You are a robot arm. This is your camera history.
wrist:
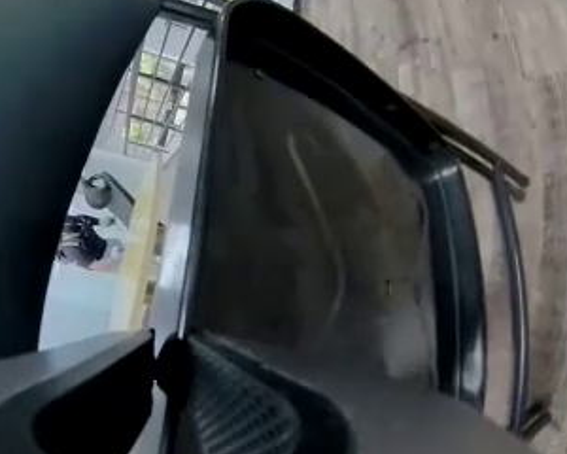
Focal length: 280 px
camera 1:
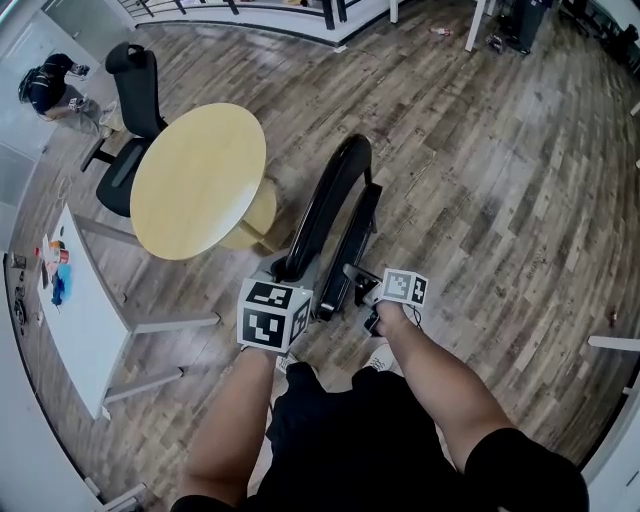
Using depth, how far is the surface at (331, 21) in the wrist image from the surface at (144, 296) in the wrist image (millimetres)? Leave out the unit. 1549
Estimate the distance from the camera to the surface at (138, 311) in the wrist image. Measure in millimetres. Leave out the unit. 393
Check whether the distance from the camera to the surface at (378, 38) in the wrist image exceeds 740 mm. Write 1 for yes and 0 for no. 1
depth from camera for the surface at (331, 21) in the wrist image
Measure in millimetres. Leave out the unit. 1306
